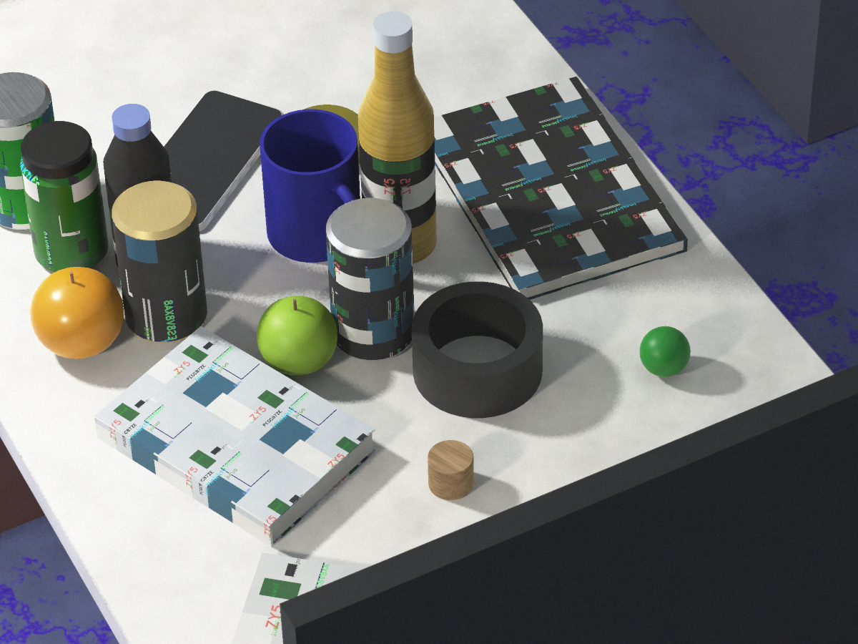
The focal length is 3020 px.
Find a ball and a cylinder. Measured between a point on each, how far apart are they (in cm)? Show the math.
Ball: pixel (665, 351), depth ≈ 234.3 cm
Cylinder: pixel (450, 469), depth ≈ 226.7 cm
Difference in the image plane ≈ 18.8 cm
Depth difference = 234.3 − 226.7 = 7.6 cm
Straight-line distance = √(difference in the image plane² + depth difference²) = √(18.8² + 7.6²) = 20.3 cm
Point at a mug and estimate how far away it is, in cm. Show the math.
Pixel: (307, 179)
Edge pixels: (306, 109), (317, 262)
Apparent span = √((317 − 306)² + (262 − 109)²) = 153 px
Real span ≈ 12.4 cm
Distance = focal length × real span ÷ apparent span = 3020 × 12.4 ÷ 153 = 244.8 cm
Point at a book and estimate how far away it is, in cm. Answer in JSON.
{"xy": [552, 189], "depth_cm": 250.2}
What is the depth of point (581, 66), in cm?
367.9
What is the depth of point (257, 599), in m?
2.207
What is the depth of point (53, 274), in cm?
237.6
